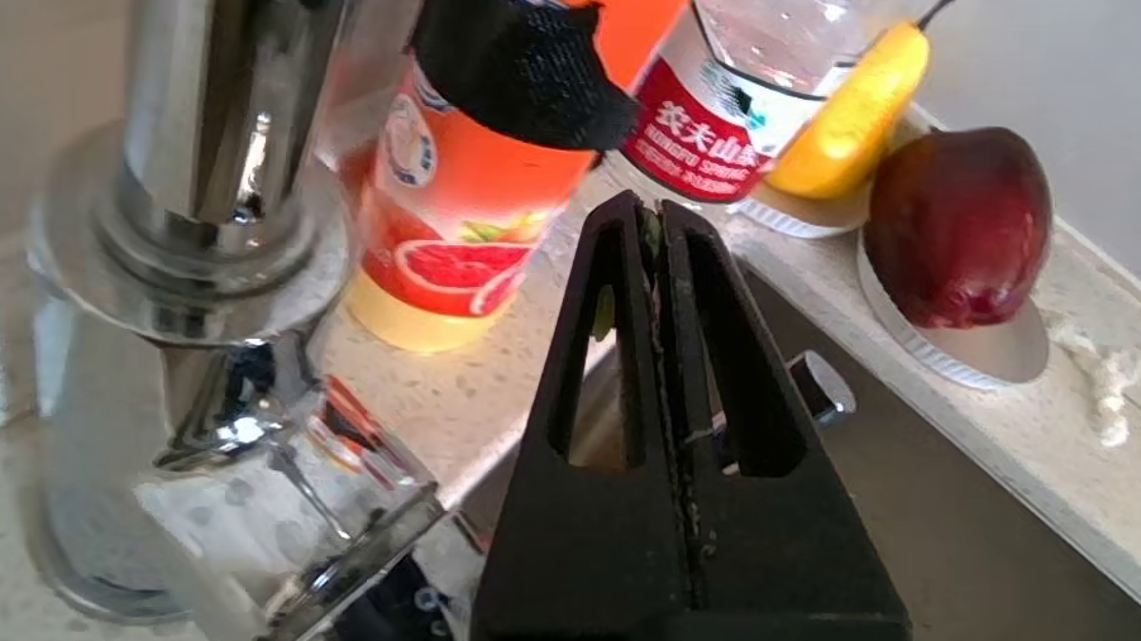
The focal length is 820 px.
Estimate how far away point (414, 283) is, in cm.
21.8
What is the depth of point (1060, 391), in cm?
38.1
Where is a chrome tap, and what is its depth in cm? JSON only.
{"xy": [206, 521], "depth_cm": 12.4}
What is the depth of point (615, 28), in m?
0.16
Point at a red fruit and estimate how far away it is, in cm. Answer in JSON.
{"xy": [959, 209], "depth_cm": 33.2}
